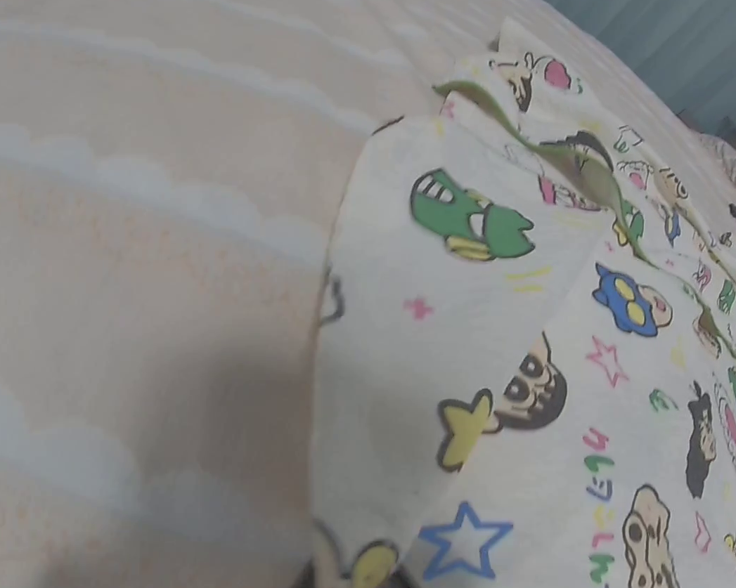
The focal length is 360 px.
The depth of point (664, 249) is 224 millimetres.
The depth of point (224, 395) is 77 millimetres.
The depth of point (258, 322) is 90 millimetres.
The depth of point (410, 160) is 145 millimetres.
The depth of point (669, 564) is 94 millimetres.
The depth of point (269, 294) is 95 millimetres.
